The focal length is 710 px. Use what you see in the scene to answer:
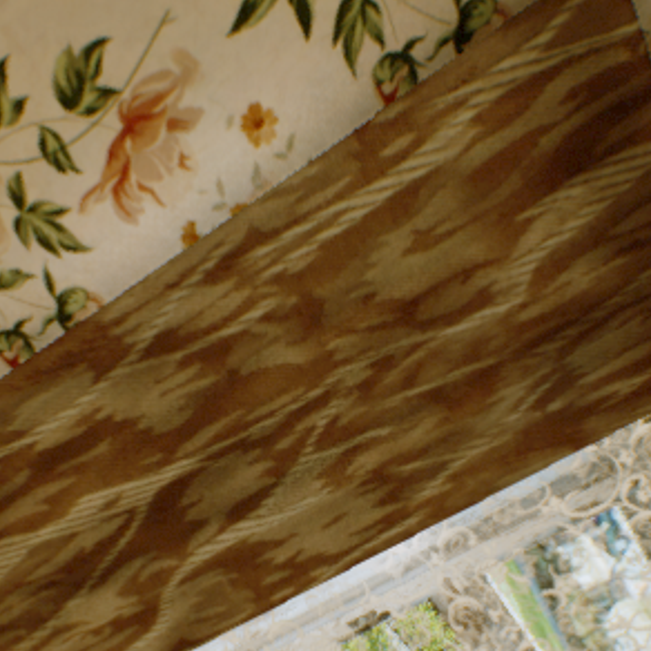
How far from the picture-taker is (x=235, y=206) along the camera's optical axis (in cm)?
127

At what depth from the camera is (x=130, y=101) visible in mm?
1199

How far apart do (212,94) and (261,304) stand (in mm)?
327

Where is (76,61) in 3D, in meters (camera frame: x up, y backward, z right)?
(0.38, -1.17, -0.37)

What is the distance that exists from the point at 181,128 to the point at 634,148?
0.71 m

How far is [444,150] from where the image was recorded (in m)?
1.15

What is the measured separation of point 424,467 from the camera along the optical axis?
136 cm

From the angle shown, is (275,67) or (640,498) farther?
(640,498)

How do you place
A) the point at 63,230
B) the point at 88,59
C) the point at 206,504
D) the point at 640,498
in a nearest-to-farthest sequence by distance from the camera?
the point at 88,59
the point at 63,230
the point at 206,504
the point at 640,498

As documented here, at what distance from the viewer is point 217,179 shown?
4.10 ft

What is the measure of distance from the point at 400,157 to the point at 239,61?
29 cm

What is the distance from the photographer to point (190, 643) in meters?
1.48

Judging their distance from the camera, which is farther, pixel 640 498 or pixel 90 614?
pixel 640 498

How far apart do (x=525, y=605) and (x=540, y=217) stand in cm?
6966

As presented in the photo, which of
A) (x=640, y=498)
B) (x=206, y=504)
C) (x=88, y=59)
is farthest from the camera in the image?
(x=640, y=498)

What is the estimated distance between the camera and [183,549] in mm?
1395

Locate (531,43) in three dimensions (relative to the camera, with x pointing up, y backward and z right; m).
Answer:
(0.38, -1.11, 0.29)

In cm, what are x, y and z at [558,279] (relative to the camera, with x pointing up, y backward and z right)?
(7, -124, 39)

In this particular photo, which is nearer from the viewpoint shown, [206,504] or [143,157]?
[143,157]

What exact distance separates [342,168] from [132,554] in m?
0.86

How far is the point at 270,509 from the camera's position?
1.36 meters

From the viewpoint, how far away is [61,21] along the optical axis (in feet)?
3.79

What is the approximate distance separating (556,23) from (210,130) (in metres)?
0.53
